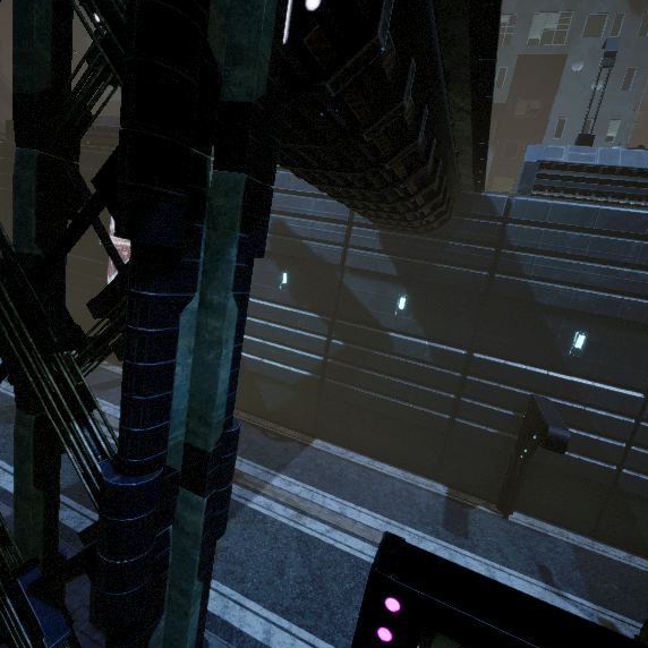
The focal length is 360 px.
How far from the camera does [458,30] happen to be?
5.44 metres

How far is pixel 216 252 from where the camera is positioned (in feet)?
10.3

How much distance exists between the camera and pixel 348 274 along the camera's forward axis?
16.1 m

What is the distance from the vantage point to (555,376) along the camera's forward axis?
13174mm

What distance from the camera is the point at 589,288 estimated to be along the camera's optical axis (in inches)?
500

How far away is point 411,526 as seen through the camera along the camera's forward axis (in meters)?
12.4

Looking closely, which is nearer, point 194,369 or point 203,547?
point 194,369

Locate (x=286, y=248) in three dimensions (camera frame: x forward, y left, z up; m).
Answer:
(16.97, 1.74, 3.47)

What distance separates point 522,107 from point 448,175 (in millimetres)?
25649

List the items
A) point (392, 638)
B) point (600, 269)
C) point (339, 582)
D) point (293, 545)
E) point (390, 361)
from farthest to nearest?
1. point (390, 361)
2. point (600, 269)
3. point (293, 545)
4. point (339, 582)
5. point (392, 638)

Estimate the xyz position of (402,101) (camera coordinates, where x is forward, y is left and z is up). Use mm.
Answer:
(4794, -1028, 2889)

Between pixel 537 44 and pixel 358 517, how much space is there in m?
30.9

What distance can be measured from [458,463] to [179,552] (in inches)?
548

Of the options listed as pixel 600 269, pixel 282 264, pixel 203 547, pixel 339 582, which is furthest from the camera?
pixel 282 264

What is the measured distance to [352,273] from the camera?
1606 cm

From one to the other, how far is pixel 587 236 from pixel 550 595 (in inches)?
457

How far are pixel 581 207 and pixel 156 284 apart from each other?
14.6 metres

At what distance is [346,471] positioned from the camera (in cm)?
1506

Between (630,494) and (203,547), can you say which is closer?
(203,547)

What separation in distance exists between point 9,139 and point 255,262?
64.8 feet

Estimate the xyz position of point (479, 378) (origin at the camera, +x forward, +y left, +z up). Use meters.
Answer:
(14.27, -6.25, -2.21)

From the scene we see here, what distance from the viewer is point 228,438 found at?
3601mm

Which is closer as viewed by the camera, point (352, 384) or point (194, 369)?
point (194, 369)
